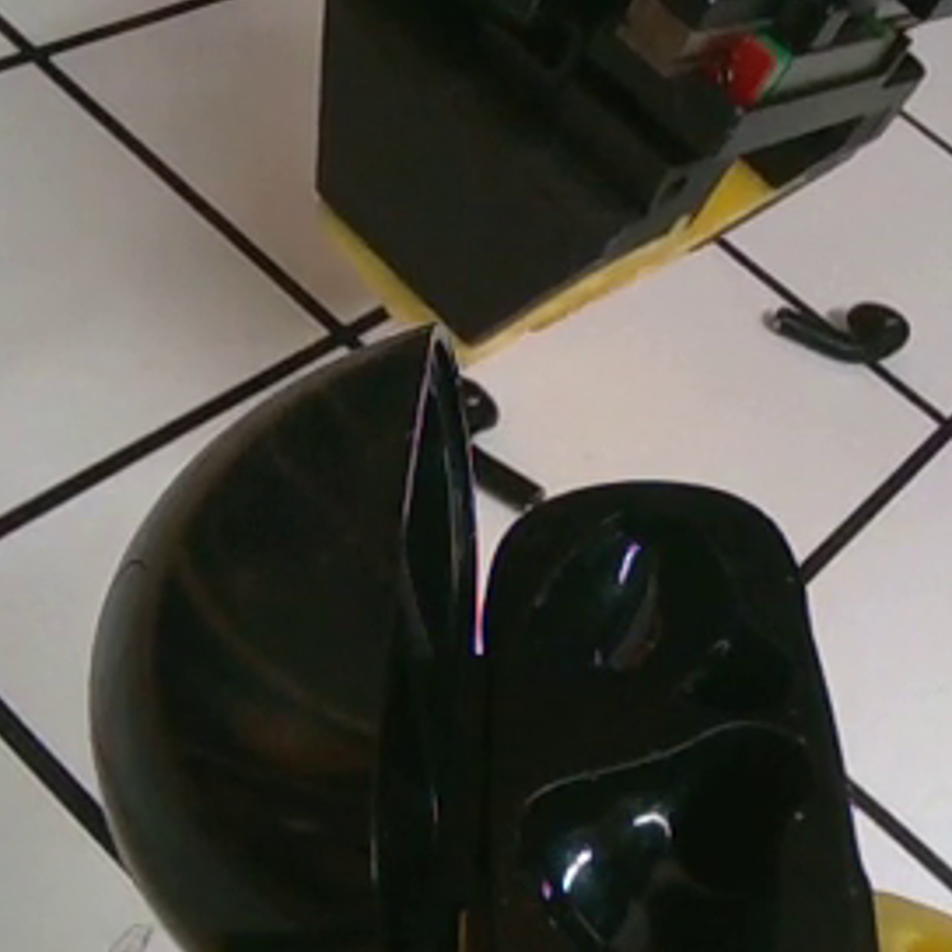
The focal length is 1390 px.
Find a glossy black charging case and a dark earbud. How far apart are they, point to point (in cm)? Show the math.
Glossy black charging case: at (572, 803), depth ~ 7.4 cm
Dark earbud: at (866, 330), depth ~ 32.7 cm
Gap across the image ~ 7.8 cm
Depth gap = 32.7 - 7.4 = 25.3 cm
Total distance = sqrt(gap across the image**2 + depth gap**2) = sqrt(7.8**2 + 25.3**2) = 26.5 cm
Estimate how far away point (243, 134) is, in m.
0.309
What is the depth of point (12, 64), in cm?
29.9
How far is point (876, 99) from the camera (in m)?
0.220
